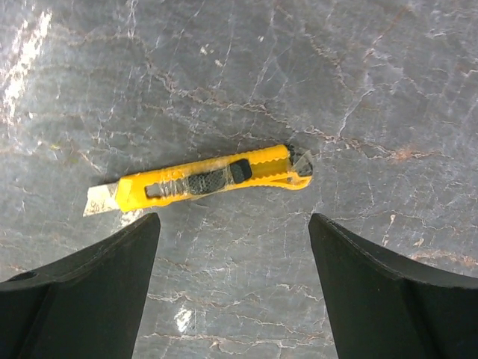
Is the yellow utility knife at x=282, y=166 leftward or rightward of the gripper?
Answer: right
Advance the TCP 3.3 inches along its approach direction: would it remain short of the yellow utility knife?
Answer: No
